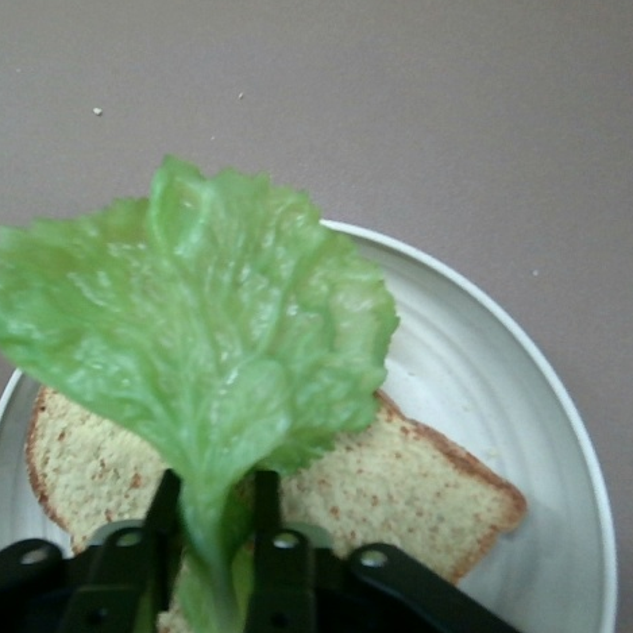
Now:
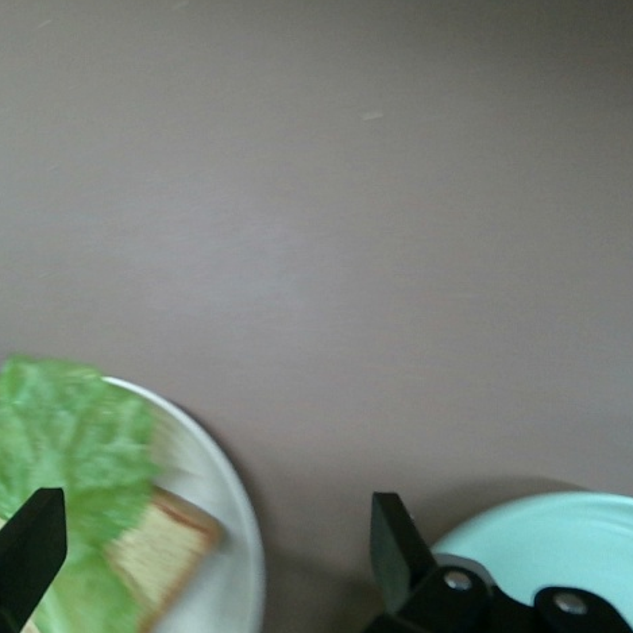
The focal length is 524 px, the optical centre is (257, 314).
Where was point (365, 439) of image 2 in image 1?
out of view
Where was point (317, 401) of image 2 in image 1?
out of view
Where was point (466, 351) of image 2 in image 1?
out of view
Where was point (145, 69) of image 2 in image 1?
out of view
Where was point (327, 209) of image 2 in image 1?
out of view
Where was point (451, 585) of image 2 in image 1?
on the gripper
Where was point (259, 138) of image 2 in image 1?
out of view
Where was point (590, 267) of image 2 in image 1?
out of view
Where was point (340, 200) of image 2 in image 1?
out of view
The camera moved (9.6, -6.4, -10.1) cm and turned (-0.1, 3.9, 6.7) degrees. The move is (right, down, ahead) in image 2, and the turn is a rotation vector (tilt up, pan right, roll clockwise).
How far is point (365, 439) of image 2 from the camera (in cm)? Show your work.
Same point in image 1: out of view, so can't triangulate
Depth by eye ≈ 27.8 cm
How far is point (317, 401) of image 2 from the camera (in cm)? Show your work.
Same point in image 1: out of view, so can't triangulate
Depth by eye ≈ 28.4 cm
